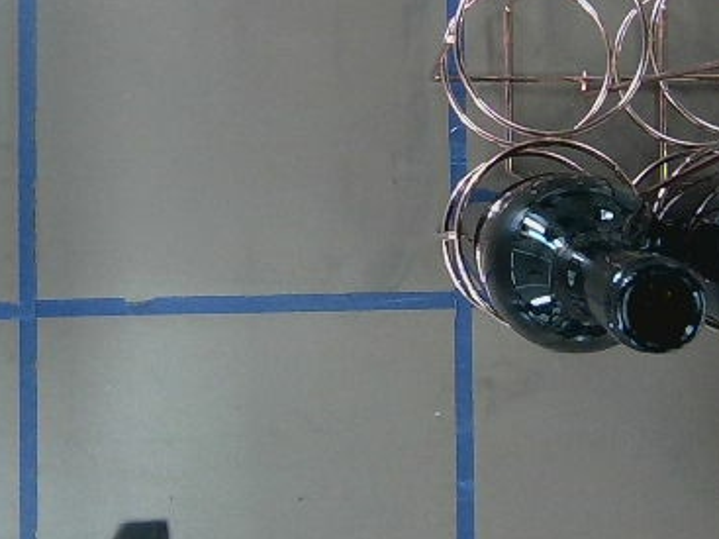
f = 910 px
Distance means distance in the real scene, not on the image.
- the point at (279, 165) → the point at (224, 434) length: 15.4 centimetres
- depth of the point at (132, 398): 52.0 centimetres
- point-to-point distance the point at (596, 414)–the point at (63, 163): 33.3 centimetres
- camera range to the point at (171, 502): 52.4 centimetres
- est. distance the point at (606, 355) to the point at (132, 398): 26.9 centimetres
